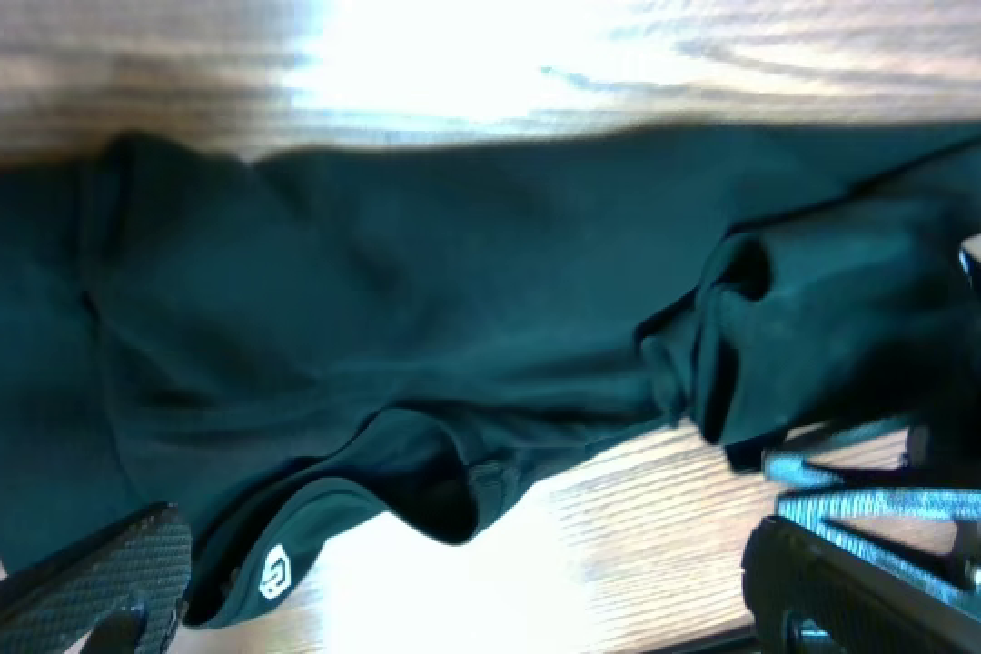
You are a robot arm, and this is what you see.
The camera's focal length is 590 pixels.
how far till the fingertips are even with the small white round logo at pixel x=273, y=580
Give it in m. A rough figure will do.
=> 0.09
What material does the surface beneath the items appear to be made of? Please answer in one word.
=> Wood
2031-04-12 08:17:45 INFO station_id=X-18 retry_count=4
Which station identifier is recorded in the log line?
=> The recorded station identifier is X-18.
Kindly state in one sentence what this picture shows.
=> The picture shows a crumpled dark green-blue piece of fabric spread over a wood-grained surface, with gripper fingers near the lower corners.
Which way should you move, and how far in each direction, so you point directly at the small white round logo at pixel x=273, y=580? Give it in m. A rough figure will do. Use signs: + is right and up.
=> (-0.08, -0.12)
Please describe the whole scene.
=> A dark teal garment or cloth lies rumpled across a light surface with a visible grain, and a small white emblem appears on its lower edge. Dark, textured gripper fingers are visible at the lower left and lower right corners, and some light blue and black parts can be seen near the right edge. Bright light reflects off the surface above and below the fabric.
